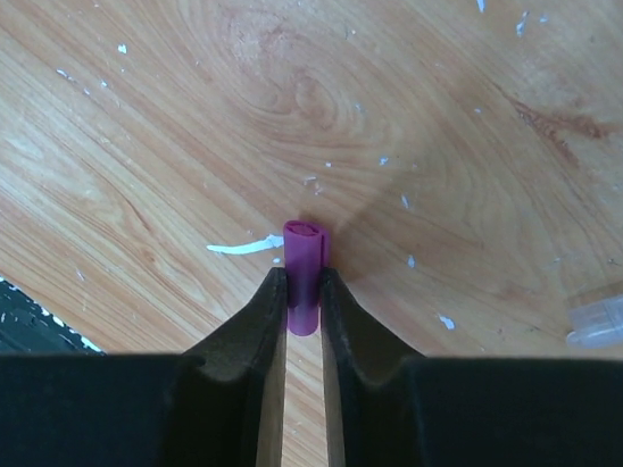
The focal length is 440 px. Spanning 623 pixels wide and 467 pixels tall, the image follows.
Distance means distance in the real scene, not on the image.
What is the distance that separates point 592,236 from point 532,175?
0.025m

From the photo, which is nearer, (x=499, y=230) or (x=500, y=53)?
(x=500, y=53)

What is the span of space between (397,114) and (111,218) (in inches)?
4.43

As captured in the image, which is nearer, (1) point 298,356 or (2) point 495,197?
(2) point 495,197

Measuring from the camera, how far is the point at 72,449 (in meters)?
0.030

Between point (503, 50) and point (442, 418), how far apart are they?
0.097 metres

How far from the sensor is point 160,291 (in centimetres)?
17.9

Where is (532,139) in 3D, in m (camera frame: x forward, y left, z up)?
(0.111, -0.056, 0.024)

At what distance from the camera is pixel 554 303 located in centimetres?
13.3

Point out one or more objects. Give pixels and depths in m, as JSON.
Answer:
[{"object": "purple cap", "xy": [302, 249], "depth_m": 0.135}]

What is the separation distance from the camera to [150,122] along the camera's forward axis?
0.457ft

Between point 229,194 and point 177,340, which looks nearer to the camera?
point 229,194

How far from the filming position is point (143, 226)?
163mm

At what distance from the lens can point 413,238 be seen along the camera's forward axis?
13.5 cm

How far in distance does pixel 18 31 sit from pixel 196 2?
0.210 ft

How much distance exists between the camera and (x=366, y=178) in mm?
129

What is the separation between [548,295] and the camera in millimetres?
133

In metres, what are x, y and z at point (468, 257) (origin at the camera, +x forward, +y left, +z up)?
(0.133, -0.047, -0.007)
